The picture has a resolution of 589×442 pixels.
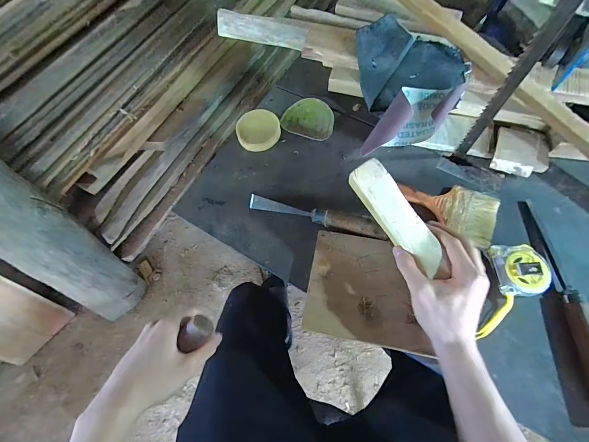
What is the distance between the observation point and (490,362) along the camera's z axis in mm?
409

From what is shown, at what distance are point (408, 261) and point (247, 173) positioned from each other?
306 mm

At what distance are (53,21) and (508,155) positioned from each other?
1347 millimetres

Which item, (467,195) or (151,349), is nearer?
(151,349)

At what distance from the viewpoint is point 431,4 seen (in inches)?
21.39

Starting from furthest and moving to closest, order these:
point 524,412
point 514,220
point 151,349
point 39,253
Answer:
1. point 39,253
2. point 514,220
3. point 524,412
4. point 151,349

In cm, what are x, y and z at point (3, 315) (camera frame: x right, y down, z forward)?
(-96.2, 31.4, 102.7)

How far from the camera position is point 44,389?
1.07m

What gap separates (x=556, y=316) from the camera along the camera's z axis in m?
0.42

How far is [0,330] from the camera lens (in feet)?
3.39

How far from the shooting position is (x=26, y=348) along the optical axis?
1.10 metres

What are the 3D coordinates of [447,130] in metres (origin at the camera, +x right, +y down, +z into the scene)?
(0.263, -0.155, 0.536)

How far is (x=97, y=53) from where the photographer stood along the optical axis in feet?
3.61

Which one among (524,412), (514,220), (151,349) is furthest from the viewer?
(514,220)

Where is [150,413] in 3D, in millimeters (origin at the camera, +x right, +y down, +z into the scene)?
(-483, 645, 1041)

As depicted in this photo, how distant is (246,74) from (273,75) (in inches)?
4.77

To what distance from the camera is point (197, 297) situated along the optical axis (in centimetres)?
120.0

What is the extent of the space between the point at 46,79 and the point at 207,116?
0.54 metres

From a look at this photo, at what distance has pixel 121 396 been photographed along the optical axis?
0.31 meters

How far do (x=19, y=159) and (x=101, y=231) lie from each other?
32.8 cm

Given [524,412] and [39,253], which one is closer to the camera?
[524,412]

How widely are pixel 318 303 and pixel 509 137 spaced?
411mm

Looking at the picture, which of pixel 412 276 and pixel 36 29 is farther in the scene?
pixel 36 29
